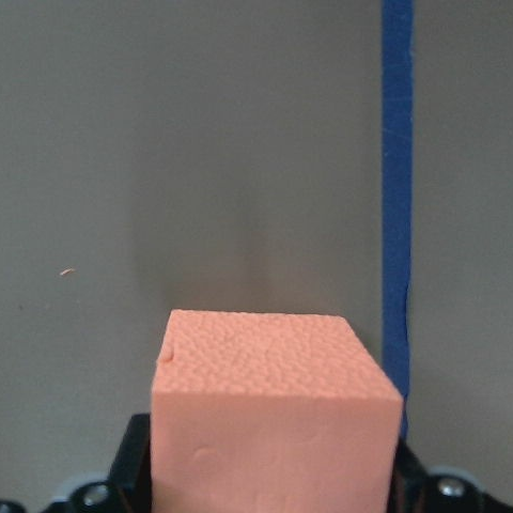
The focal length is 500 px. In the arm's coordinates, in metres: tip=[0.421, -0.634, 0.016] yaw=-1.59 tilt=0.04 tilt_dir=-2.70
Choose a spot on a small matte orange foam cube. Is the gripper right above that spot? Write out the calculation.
Small matte orange foam cube: pixel (275, 410)
Where the gripper would land: (251, 411)
Error right in the image ≈ 0.001 m
Error up in the image ≈ 0.030 m
Image right, in the arm's axes = (cos(yaw), sin(yaw)) = (cos(-1.59), sin(-1.59)) = (-0.019, -1.000)
Image up, in the arm's axes = (-sin(yaw), cos(yaw)) = (1.000, -0.019)
Move = error right × image right + error up × image up = 0.001 × (-0.019, -1.000) + 0.030 × (1.000, -0.019) = (0.030, -0.002) m
New position = tip + move = (0.421, -0.634) + (0.030, -0.002) = (0.451, -0.636) m
Distance to move = √(0.030² + (-0.002)²) = 0.030 m
Lined up (within 0.02 m)? 0.030 ≥ 0.02, so no
